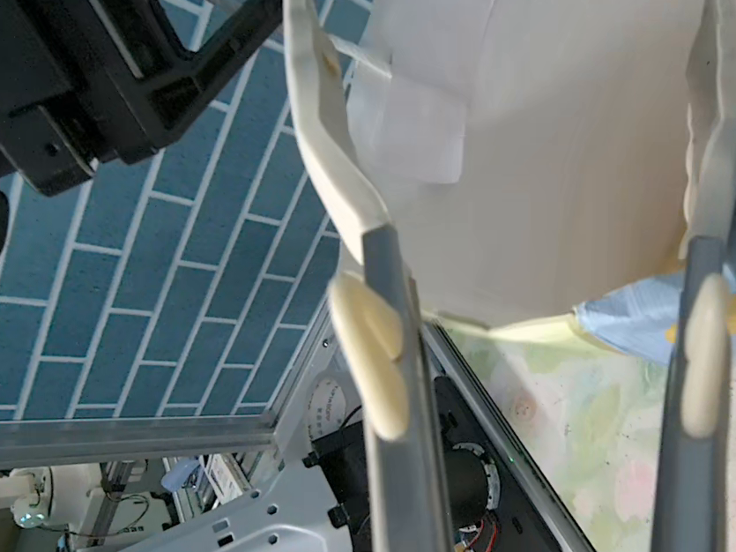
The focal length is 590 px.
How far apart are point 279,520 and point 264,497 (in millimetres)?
20

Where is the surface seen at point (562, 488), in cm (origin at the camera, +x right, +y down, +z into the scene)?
(15.2, 15.6, 43.6)

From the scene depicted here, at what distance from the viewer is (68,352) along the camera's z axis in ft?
2.228

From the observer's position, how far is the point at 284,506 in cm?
40.0

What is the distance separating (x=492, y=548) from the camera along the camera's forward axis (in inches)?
18.60

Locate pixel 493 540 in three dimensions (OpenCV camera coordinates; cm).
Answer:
(10.3, 20.6, 47.1)

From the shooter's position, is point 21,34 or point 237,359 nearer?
point 21,34

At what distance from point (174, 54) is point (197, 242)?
0.483m

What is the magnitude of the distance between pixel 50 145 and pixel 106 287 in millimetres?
504

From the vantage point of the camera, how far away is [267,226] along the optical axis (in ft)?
2.197

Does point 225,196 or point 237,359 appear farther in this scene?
point 237,359

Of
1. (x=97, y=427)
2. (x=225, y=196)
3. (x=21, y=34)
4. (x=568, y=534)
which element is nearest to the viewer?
(x=21, y=34)

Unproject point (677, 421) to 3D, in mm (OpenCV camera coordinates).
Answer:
(39, 17, 68)

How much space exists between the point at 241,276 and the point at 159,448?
22.4 centimetres

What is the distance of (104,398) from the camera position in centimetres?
73.0

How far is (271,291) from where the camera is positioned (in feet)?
2.370

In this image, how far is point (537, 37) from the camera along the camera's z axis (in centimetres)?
22.7

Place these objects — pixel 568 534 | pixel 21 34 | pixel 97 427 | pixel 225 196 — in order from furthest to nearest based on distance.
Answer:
1. pixel 97 427
2. pixel 225 196
3. pixel 568 534
4. pixel 21 34

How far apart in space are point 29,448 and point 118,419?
7.9 cm

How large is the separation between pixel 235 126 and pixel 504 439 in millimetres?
352

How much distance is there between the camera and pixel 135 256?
25.26 inches

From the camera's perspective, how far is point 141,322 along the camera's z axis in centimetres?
68.8
